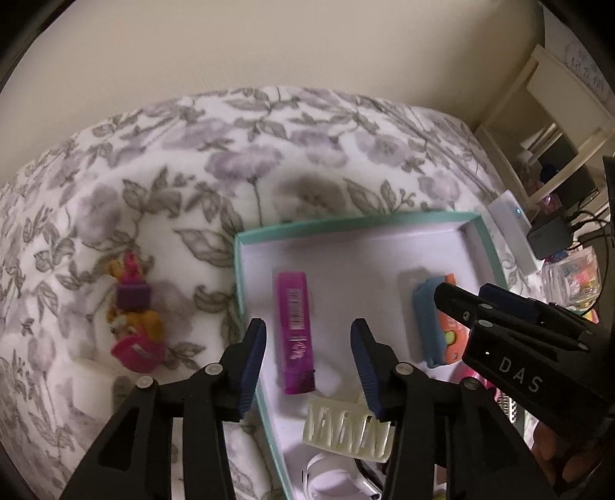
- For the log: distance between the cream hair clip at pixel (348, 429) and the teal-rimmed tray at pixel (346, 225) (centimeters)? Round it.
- Around 13 cm
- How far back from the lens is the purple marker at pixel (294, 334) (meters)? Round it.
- Around 0.14 m
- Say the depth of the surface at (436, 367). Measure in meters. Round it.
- Around 0.16 m
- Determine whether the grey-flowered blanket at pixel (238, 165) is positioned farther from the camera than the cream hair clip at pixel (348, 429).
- Yes
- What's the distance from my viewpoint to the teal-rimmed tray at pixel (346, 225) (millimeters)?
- Around 164 mm
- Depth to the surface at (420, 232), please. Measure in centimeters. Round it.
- Around 20 cm
